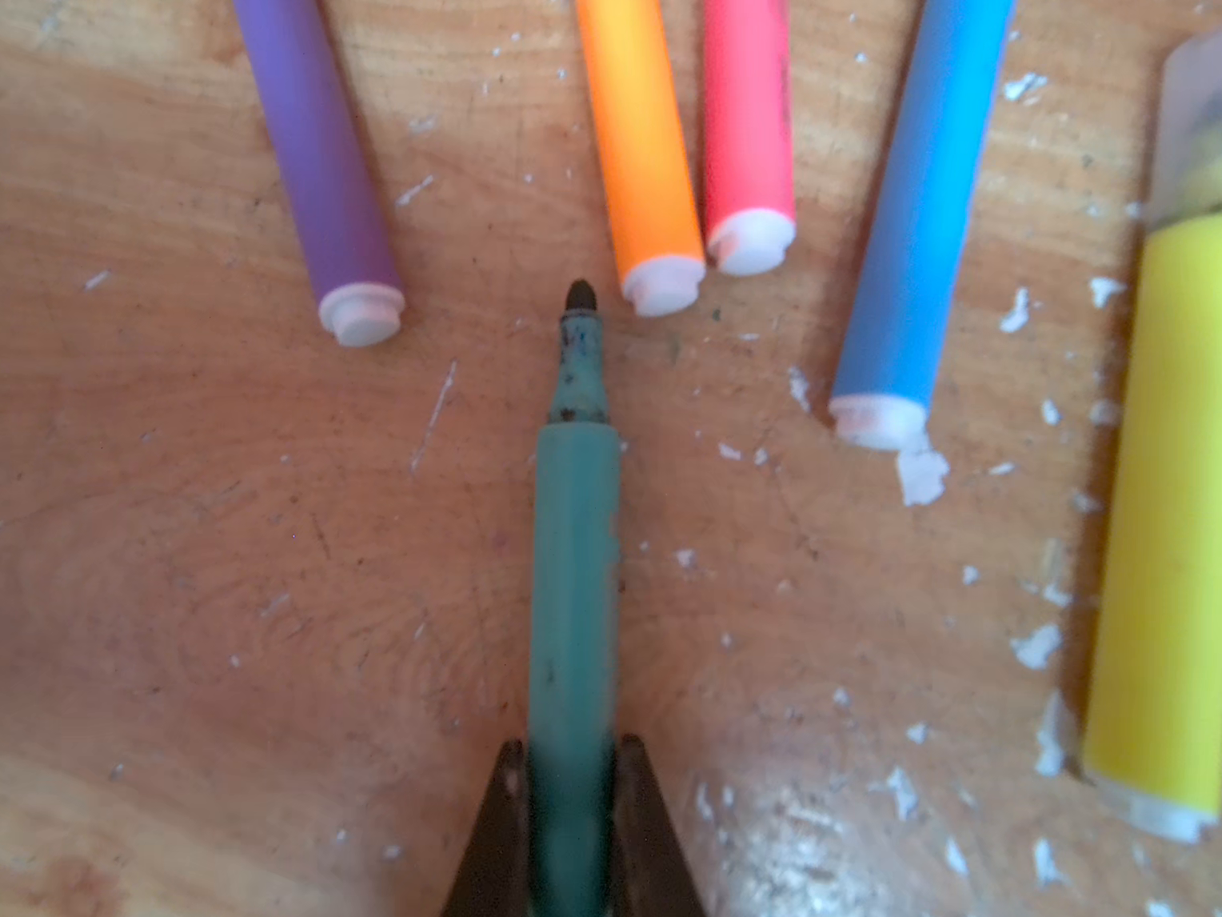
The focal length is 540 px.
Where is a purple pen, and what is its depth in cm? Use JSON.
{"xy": [321, 158], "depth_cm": 9.9}
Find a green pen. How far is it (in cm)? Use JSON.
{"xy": [574, 541], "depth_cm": 8.6}
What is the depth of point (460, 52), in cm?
11.2
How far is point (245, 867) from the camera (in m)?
0.099
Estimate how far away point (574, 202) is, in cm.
10.8
